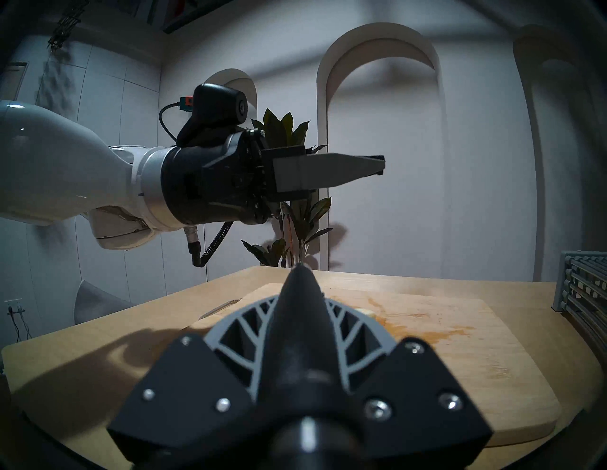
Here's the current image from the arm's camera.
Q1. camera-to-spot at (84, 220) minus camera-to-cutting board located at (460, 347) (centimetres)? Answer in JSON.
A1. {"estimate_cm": 140}

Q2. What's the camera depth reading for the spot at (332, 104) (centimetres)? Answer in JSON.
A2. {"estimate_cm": 167}

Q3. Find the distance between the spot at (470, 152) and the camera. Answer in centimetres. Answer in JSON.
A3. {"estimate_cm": 117}

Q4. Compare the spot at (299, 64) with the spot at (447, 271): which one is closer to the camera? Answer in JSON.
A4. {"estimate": "spot at (447, 271)"}

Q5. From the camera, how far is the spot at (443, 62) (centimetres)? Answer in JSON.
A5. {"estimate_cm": 117}

